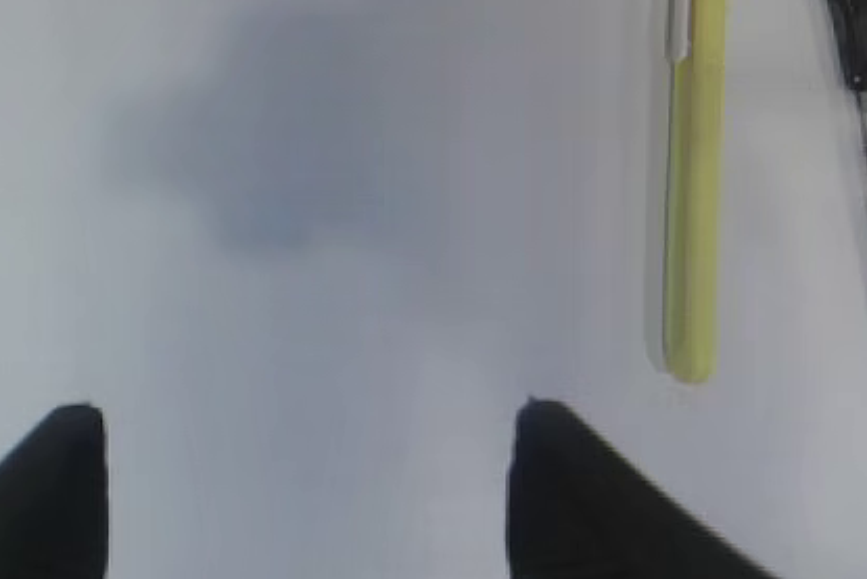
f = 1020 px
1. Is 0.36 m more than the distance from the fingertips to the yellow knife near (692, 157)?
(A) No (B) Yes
(B)
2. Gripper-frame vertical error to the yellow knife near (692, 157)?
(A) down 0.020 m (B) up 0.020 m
(A)
